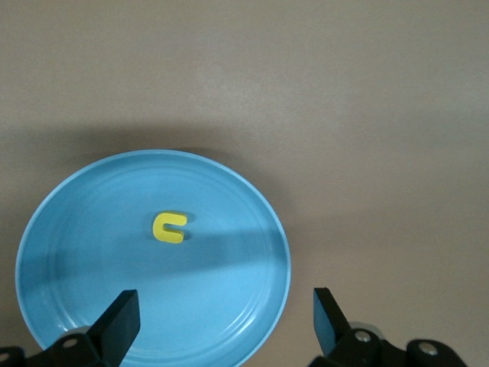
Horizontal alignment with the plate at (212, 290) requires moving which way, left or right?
left

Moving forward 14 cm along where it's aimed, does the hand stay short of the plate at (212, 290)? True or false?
False.

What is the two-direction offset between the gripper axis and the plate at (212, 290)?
1.6 cm left; 3.7 cm down.

